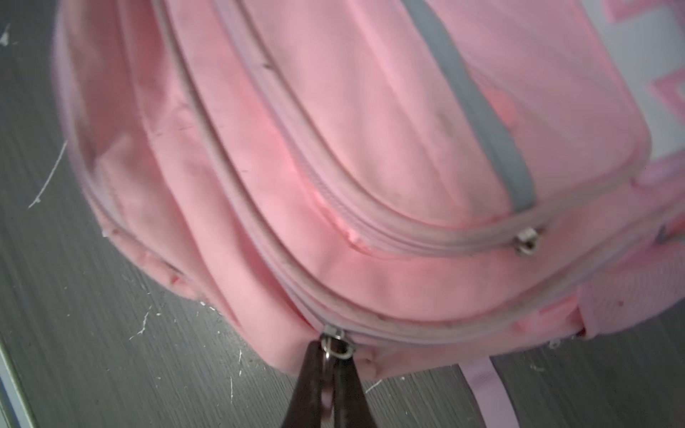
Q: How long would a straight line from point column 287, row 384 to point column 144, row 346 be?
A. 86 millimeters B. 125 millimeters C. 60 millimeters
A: B
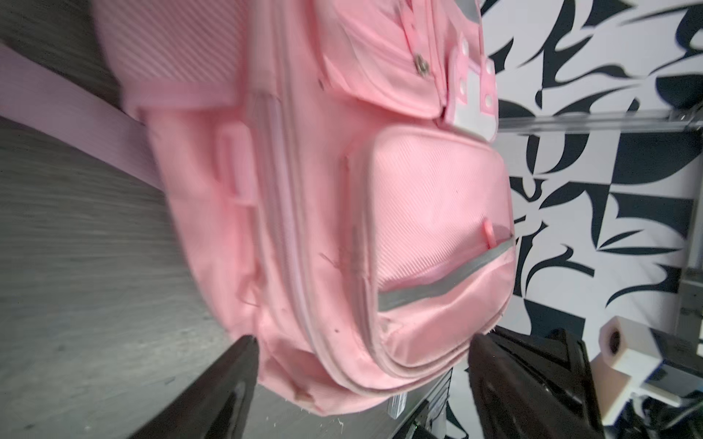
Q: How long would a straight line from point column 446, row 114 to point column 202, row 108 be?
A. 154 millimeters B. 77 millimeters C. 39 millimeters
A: A
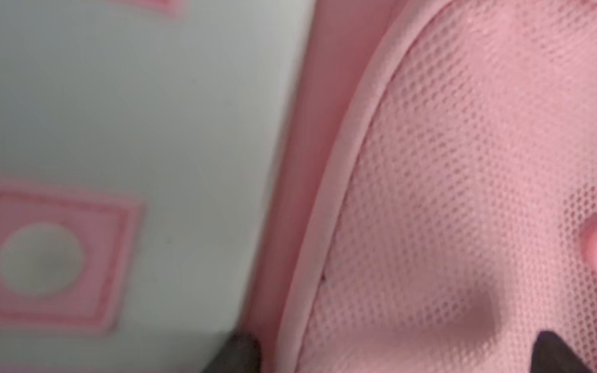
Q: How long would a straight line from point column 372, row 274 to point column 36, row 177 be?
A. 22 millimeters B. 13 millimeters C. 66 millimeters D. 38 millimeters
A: C
